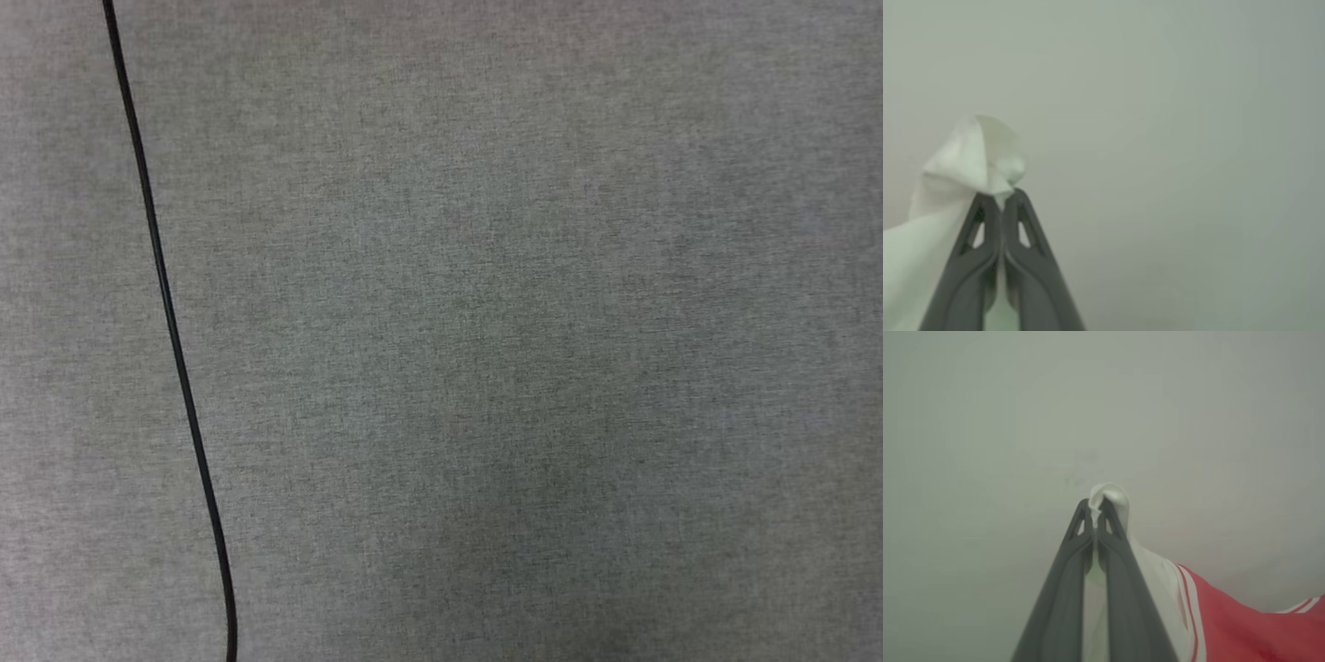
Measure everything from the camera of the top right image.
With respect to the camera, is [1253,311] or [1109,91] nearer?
[1109,91]

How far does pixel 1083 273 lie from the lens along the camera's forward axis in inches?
12.67

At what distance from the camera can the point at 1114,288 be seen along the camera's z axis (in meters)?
0.334

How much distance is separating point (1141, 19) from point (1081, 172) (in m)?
0.110

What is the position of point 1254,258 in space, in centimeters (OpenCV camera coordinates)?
(12.0, 7.7, 34.4)

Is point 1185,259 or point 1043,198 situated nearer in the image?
point 1043,198

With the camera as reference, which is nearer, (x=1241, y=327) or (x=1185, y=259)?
(x=1185, y=259)

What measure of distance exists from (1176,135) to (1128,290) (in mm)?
143

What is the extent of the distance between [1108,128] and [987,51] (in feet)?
0.325

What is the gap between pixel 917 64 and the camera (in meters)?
0.227

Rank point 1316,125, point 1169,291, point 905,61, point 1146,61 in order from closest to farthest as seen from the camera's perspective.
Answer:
1. point 905,61
2. point 1146,61
3. point 1316,125
4. point 1169,291

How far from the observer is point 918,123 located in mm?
242

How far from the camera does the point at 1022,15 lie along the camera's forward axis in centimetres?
23.1

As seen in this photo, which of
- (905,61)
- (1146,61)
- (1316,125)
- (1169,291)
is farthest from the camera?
(1169,291)

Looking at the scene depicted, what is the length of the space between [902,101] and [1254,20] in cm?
23.4

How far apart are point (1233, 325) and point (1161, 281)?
0.089 meters

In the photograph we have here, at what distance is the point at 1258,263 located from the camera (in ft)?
1.138

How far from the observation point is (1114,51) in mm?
253

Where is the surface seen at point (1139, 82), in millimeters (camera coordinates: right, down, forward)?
(22, -55, 265)

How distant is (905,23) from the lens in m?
0.216

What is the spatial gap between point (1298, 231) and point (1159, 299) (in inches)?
4.78

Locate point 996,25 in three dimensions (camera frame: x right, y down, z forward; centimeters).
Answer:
(-6.7, -9.0, 23.0)

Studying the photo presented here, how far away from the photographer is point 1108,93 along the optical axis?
0.863 feet
